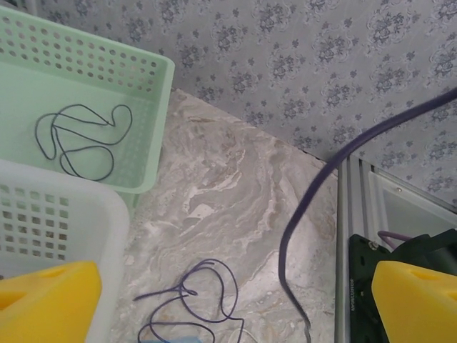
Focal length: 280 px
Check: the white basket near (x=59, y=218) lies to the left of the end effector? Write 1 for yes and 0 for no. 1
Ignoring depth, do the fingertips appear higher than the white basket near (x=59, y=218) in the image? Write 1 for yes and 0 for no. 0
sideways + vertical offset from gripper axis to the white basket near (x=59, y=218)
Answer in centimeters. left by 14.4, then down by 6.1
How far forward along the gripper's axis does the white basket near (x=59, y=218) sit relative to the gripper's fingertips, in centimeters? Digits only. 11.8
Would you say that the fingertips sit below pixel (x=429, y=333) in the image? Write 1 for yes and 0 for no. 0
